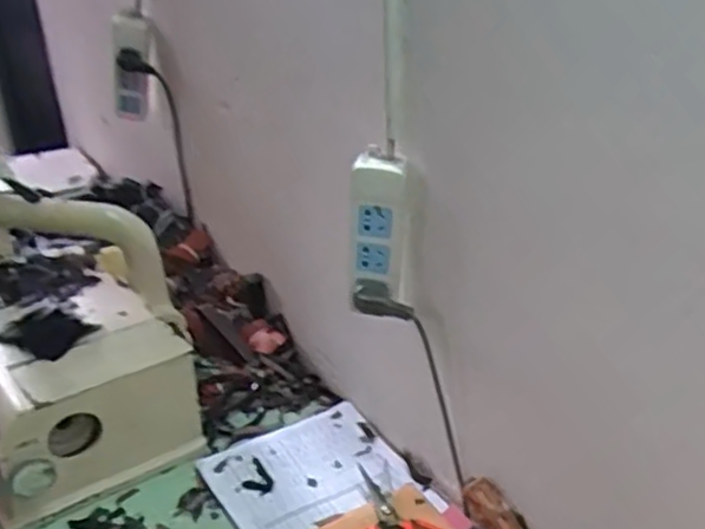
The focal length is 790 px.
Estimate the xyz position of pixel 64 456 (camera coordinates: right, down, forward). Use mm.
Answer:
(-309, 208, 873)

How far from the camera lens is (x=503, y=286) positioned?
0.788 m

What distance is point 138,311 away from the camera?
3.148 ft

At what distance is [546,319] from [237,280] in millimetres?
540

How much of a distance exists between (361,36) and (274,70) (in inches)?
8.03

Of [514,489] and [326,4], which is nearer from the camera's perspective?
[514,489]

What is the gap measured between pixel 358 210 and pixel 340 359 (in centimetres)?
32.4

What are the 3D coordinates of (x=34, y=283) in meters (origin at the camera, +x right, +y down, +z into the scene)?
(-0.388, 0.026, 1.014)

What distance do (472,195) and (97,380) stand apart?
446 millimetres

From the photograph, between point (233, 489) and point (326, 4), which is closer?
point (233, 489)

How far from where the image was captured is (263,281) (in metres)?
1.146

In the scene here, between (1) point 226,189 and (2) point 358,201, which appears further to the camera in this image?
(1) point 226,189

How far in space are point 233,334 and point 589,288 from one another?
1.790 feet

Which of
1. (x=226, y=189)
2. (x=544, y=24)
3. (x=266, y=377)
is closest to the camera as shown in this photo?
(x=544, y=24)

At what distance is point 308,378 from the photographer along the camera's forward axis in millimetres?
1077

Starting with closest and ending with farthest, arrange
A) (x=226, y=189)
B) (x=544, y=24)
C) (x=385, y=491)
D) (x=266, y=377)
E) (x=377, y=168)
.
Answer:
1. (x=544, y=24)
2. (x=377, y=168)
3. (x=385, y=491)
4. (x=266, y=377)
5. (x=226, y=189)

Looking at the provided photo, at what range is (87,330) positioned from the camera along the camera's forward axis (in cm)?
93.6

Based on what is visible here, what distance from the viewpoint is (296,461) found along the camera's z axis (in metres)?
0.934

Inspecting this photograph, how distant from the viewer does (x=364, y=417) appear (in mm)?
1005

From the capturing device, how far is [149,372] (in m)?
0.894

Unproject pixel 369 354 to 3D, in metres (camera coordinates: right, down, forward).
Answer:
(0.022, 0.117, 1.022)

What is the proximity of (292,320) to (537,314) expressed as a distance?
0.394m

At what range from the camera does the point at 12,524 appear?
85.4 cm
